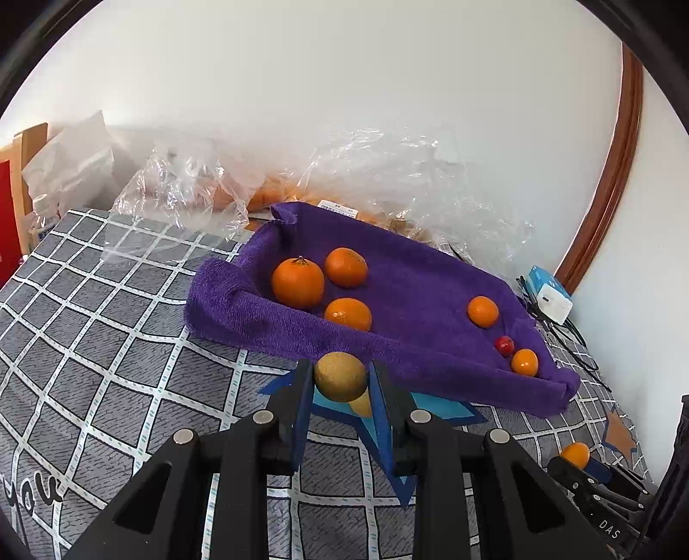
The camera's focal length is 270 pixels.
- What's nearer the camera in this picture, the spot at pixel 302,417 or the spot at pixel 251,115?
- The spot at pixel 302,417.
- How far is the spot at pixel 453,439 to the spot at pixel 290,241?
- 23.7 centimeters.
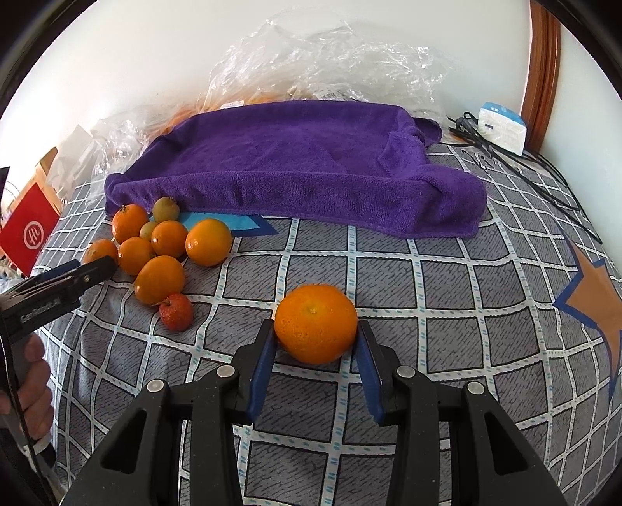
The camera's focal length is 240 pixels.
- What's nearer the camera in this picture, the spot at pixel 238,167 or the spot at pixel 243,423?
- The spot at pixel 243,423.
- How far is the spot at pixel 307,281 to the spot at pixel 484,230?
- 14.8 centimeters.
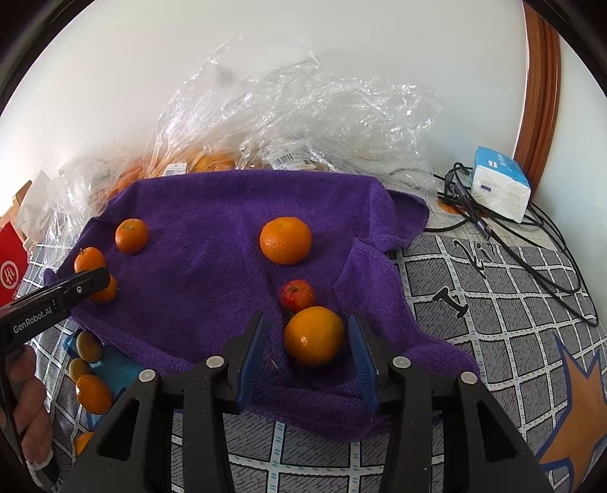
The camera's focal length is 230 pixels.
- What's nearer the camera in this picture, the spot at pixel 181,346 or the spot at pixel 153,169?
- The spot at pixel 181,346.
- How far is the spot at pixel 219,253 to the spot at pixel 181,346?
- 8.9 centimeters.
